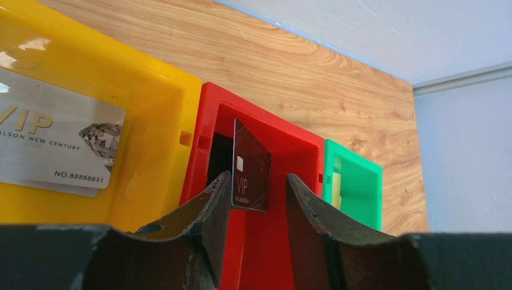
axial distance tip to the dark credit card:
3.4 centimeters.
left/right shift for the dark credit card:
0.5 centimeters left.
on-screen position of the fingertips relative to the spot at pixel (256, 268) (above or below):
Above.
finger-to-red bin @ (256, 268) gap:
11.8 centimeters.
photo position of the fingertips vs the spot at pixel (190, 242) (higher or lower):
Higher.
